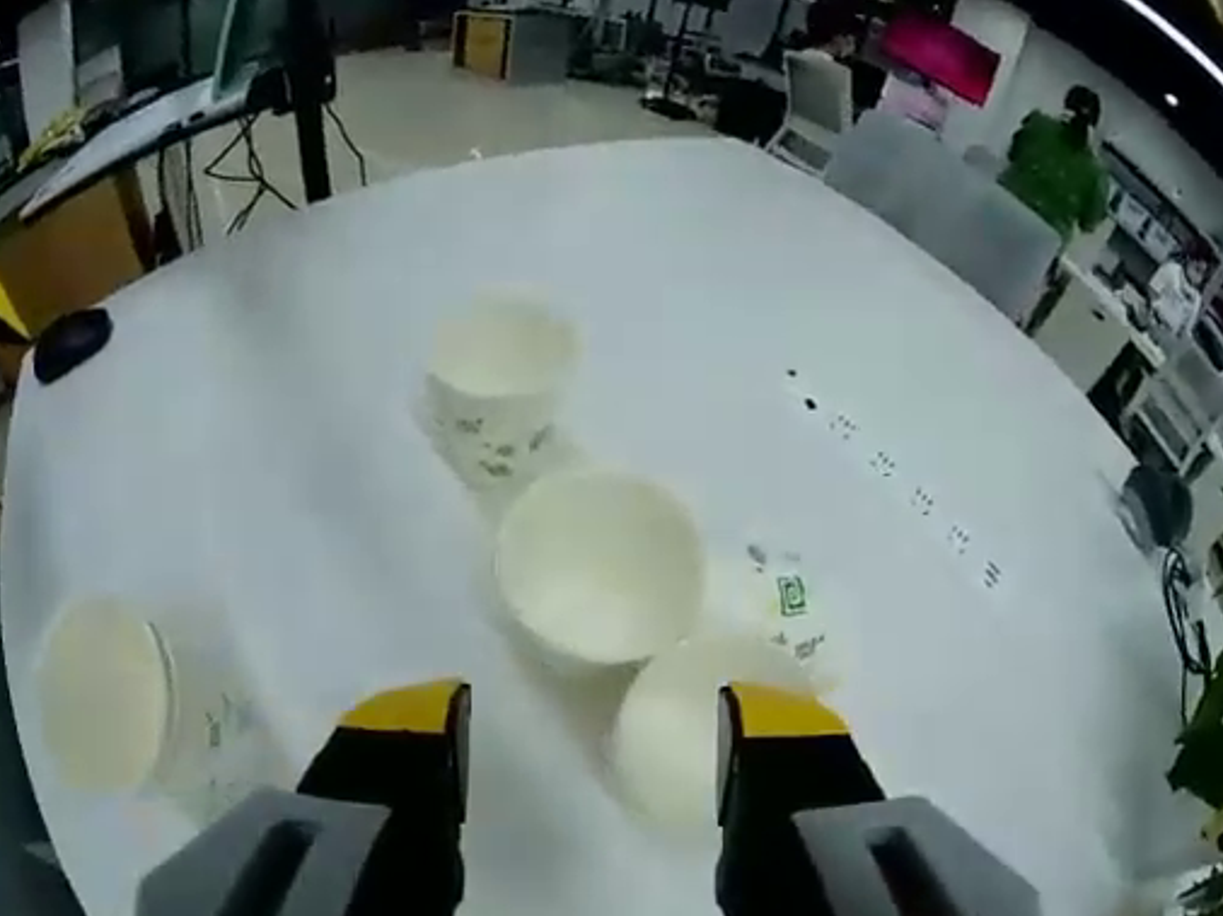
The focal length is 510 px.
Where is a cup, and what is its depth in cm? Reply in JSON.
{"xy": [600, 557], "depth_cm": 17.0}
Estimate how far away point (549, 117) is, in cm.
290.1
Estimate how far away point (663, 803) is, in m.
0.121
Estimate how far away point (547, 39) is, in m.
3.323
